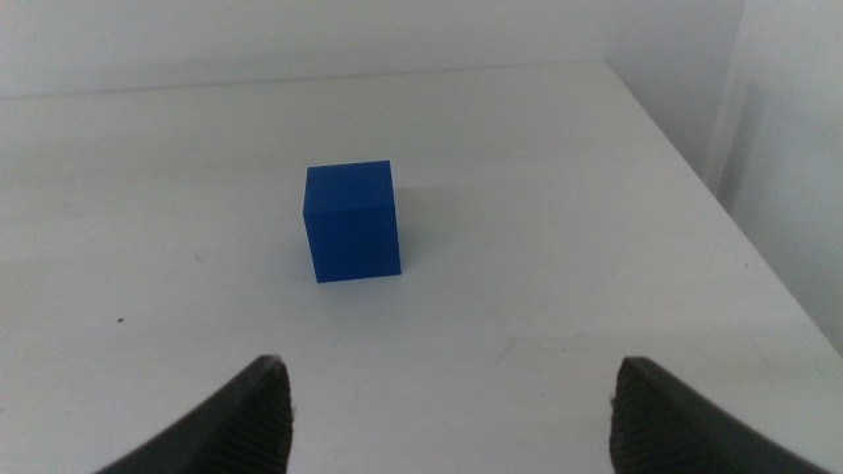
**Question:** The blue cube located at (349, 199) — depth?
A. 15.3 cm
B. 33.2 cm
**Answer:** B

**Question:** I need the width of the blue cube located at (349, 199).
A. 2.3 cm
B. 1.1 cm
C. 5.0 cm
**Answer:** C

